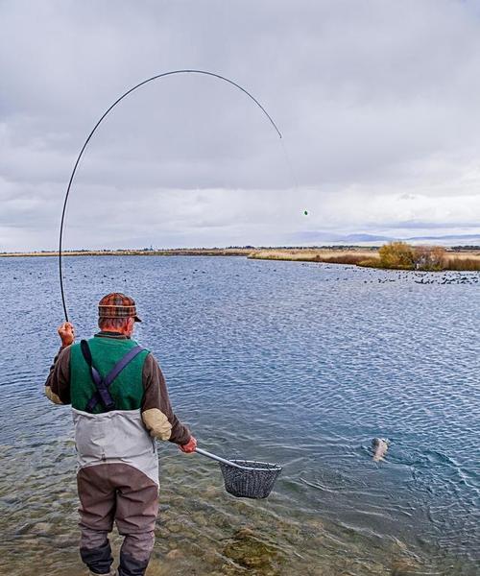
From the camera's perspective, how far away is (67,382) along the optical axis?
4281 mm

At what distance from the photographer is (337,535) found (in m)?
6.50

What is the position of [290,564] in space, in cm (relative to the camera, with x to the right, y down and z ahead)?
(54, 295, 574)

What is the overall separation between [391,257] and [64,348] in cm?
6286

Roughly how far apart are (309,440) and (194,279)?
159ft

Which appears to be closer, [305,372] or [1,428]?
[1,428]

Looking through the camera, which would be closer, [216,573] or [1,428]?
[216,573]

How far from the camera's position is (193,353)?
1717 cm

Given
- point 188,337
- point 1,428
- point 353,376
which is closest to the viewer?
point 1,428

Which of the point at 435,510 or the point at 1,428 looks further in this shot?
the point at 1,428

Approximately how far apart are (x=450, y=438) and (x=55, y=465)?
678cm

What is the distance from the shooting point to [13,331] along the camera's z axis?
2205 centimetres

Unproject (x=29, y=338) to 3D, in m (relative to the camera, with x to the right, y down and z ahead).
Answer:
(-7.99, 1.91, 20.39)

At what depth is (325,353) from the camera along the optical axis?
1684cm

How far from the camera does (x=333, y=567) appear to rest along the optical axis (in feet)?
18.8

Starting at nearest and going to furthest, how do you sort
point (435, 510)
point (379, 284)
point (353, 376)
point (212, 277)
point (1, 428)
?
1. point (435, 510)
2. point (1, 428)
3. point (353, 376)
4. point (379, 284)
5. point (212, 277)

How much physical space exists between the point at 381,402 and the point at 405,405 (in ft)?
1.67

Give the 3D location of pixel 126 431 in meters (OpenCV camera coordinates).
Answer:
(-0.89, 1.12, 4.19)

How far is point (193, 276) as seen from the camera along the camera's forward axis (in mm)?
65625

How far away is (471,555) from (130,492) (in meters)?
4.29

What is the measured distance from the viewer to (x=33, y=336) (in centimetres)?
2081

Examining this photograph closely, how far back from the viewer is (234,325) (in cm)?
2286

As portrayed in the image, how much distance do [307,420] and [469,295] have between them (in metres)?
27.8
